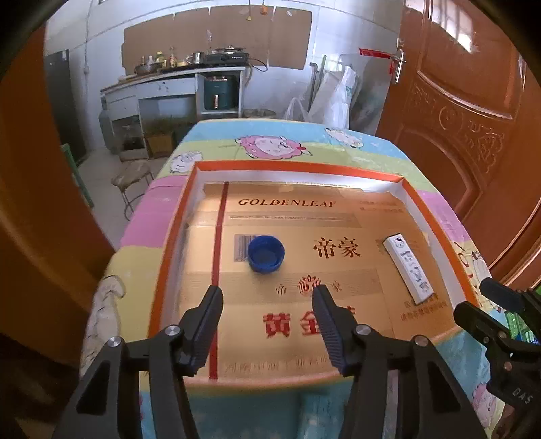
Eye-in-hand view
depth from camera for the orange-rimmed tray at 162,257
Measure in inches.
5.5 inches
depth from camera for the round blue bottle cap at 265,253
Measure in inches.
6.8 inches
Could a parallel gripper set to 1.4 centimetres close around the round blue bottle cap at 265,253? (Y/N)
N
